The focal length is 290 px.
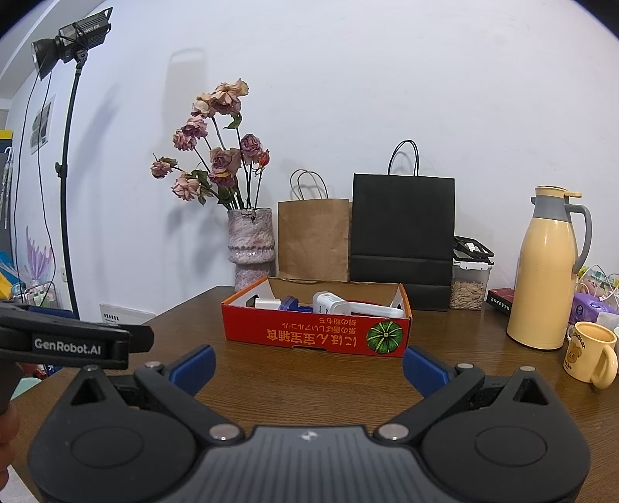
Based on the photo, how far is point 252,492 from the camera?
38 mm

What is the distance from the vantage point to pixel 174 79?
793 millimetres

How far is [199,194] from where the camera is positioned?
68.9 centimetres

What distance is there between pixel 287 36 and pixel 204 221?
68.4 cm

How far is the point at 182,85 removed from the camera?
0.79m

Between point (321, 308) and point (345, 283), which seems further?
point (345, 283)

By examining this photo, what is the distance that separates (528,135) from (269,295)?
2.890 feet

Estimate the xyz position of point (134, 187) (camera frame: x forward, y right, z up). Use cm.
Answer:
(93.7, -69.5, 36.5)

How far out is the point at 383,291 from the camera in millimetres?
647

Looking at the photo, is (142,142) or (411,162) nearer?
(411,162)

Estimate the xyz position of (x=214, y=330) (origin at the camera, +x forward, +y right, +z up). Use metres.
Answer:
(0.553, -0.195, -0.102)

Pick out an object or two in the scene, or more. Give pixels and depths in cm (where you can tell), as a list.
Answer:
- yellow thermos (546, 271): 39.2 cm
- red cardboard box (317, 337): 46.5 cm
- light stand (64, 168)
- yellow mug (590, 354)
- seed jar (468, 286): 63.9 cm

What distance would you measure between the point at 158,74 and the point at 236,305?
1010 mm

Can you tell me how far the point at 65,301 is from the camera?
1242mm

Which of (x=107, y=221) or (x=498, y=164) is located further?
(x=107, y=221)

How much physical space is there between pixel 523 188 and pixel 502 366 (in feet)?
1.83

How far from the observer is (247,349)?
47.6cm

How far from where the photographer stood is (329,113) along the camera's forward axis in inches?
28.33
